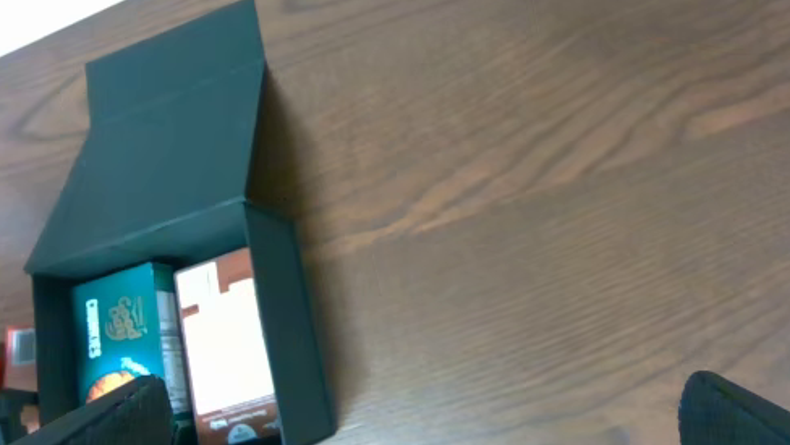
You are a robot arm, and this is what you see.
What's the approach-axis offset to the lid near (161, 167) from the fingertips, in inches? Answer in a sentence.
Projected onto the approach axis, the distance from the fingertips to the lid near (161, 167) comes to 13.5 inches.
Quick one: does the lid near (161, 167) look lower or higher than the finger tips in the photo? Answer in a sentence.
The lid near (161, 167) is higher in the photo.
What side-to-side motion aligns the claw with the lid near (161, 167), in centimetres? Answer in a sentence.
To line the gripper up with the lid near (161, 167), it needs to move 21.7 centimetres to the left.
